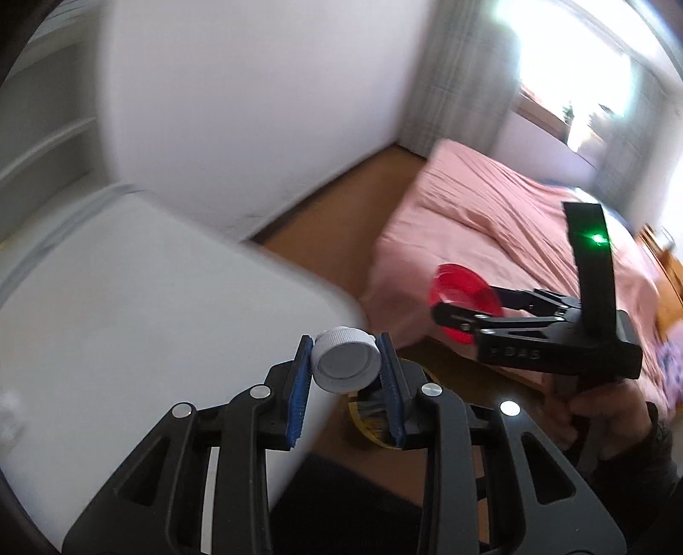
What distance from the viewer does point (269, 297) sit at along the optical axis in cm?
21.1

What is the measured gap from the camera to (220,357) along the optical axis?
0.547 ft

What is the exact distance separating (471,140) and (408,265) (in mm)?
2499

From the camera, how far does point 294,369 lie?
90mm

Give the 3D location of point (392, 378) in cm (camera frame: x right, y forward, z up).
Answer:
(1.8, 8.8, -3.6)

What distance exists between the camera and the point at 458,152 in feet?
5.214

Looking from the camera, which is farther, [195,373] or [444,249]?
[444,249]

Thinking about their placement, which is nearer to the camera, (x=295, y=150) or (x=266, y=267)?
(x=266, y=267)

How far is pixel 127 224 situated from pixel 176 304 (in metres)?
0.156

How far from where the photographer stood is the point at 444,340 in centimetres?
68.5

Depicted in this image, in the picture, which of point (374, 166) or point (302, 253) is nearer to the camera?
point (302, 253)

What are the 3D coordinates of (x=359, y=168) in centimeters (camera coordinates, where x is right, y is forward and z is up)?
(13.7, 201.5, 88.8)

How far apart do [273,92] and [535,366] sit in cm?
100.5

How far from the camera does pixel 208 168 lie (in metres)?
0.681

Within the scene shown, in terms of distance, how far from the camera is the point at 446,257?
0.690m

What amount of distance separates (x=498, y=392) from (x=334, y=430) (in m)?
0.680

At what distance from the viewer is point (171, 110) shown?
1.435 ft

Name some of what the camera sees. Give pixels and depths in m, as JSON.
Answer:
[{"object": "white table", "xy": [128, 320], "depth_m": 0.161}]
